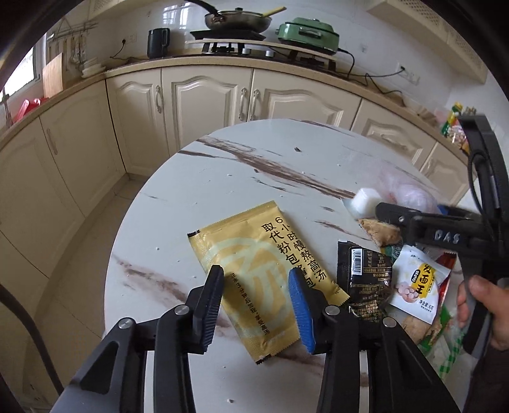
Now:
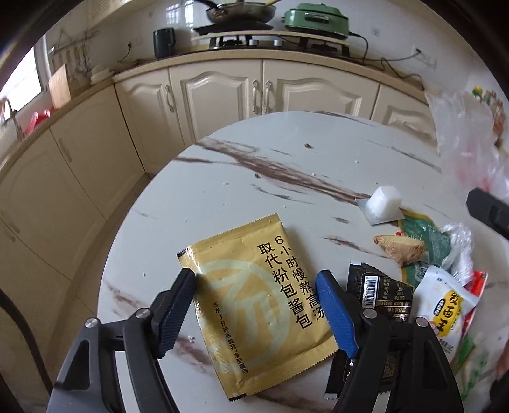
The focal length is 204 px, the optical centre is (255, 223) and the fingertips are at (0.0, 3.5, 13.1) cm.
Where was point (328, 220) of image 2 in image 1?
[317, 208]
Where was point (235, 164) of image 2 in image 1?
[236, 160]
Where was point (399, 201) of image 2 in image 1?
[378, 200]
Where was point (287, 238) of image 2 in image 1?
[285, 219]
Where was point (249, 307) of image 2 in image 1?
[262, 274]
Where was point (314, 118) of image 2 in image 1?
[302, 127]
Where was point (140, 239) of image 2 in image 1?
[152, 219]
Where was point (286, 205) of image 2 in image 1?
[282, 195]
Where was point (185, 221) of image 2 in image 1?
[195, 203]
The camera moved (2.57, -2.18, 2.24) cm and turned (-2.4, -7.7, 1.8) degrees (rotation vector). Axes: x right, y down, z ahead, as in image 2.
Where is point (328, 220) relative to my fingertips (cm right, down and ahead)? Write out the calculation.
In image 1: (317, 208)
Lens distortion: small
Corrected for the turn = (317, 208) rotated by (2.4, 7.7, -1.8) degrees = (348, 196)
Shift in y = 196 - 220 = -24 px
Pixels from centre = 196 - 223 = -27 px
Depth = (focal length × move down - pixels from centre × move ahead) / shift = (204 × (-2.18) - (-27) × 2.24) / (-24) = (-444.72 - (-60.48)) / (-24) = -384.24 / (-24) = 16.0 cm
Right of the camera ≈ 6.0 cm
Down from the camera ≈ -0.3 cm
From the fingertips = (right, down, depth) - fingertips = (6.0, -0.3, 16.0) - (0.0, 3.5, 13.1) = (6.0, -3.8, 2.9) cm
Would closing now pinch that exact spot? no
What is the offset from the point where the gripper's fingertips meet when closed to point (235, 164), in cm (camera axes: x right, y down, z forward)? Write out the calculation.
In image 1: (236, 160)
Lens distortion: small
Corrected for the turn = (236, 160) rotated by (2.4, 7.7, -1.8) degrees = (261, 151)
Shift in x = 261 - 235 = 26 px
Pixels from centre = 261 - 255 = 6 px
Depth = (focal length × move right - pixels from centre × move ahead) / shift = (204 × 2.57 - 6 × 2.24) / 26 = (524.28 - 13.44) / 26 = 510.84 / 26 = 19.6 cm
Right of the camera ≈ -2.0 cm
Down from the camera ≈ -5.9 cm
From the fingertips = (right, down, depth) - fingertips = (-2.0, -5.9, 19.6) - (0.0, 3.5, 13.1) = (-2.0, -9.4, 6.5) cm
Would closing now pinch that exact spot? no
